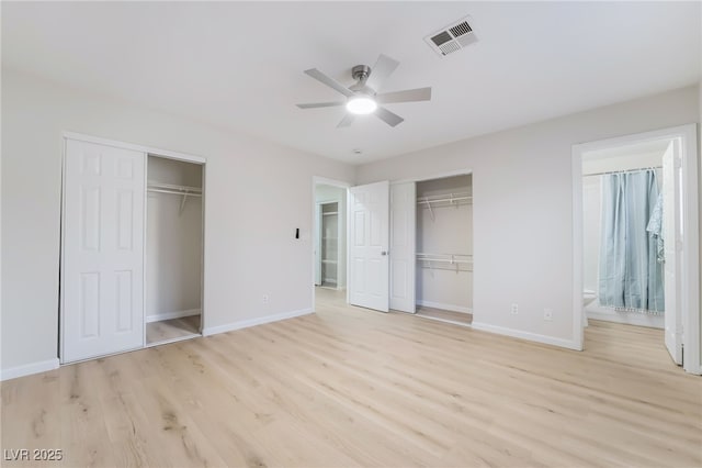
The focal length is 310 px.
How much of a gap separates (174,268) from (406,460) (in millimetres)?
4403

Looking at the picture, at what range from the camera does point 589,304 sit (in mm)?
4672

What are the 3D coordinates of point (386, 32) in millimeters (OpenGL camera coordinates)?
(244, 1377, -2111)

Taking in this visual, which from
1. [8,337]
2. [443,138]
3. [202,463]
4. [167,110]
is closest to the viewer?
[202,463]

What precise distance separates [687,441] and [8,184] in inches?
208

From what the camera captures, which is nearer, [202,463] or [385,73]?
[202,463]

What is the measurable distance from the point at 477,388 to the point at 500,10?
2704mm

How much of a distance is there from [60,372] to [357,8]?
3.78m

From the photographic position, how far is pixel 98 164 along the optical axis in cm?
309

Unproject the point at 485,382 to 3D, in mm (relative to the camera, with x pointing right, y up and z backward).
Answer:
(1133, -1253, -2602)

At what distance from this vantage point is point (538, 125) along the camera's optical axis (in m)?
3.70

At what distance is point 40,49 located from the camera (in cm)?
236

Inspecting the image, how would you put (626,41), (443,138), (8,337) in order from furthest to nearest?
(443,138), (8,337), (626,41)

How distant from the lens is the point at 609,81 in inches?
109

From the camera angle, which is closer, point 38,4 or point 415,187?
point 38,4

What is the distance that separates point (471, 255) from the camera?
496cm

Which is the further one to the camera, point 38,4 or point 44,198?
point 44,198

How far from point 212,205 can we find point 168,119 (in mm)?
1079

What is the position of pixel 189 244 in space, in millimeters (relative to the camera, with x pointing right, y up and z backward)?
(-2585, -167, -4930)

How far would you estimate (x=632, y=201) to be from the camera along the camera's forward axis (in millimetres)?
4477

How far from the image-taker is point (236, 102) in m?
3.22

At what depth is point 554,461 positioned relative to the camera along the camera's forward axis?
1.67 m

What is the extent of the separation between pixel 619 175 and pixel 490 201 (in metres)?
2.21
